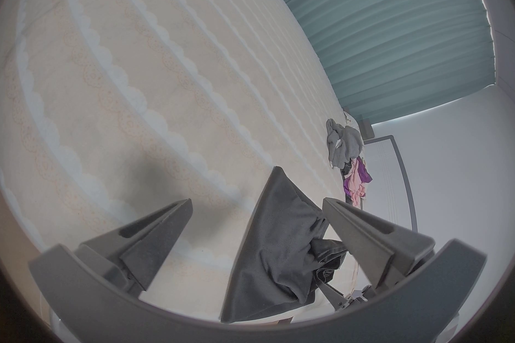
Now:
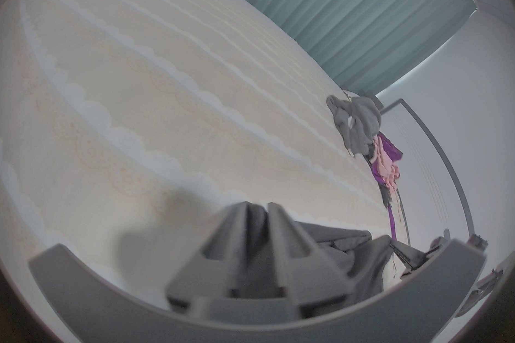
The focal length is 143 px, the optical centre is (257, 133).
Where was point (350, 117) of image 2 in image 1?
[339, 140]
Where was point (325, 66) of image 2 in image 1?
[337, 86]
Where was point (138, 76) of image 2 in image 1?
[246, 96]
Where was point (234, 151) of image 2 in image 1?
[278, 145]
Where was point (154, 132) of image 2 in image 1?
[254, 130]
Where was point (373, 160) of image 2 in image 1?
[347, 176]
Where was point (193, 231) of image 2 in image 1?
[264, 174]
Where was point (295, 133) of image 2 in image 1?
[302, 142]
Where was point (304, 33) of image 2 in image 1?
[328, 51]
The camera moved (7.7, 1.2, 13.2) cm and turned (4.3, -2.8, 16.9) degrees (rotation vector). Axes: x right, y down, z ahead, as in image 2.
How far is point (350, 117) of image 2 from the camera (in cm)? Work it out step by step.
Same point in image 1: (339, 140)
Lens distortion: too large to triangulate
Depth by eye ≈ 36.4 cm
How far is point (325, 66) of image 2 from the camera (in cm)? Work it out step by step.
Same point in image 1: (337, 86)
Lens distortion: too large to triangulate
Depth by eye ≈ 130.6 cm
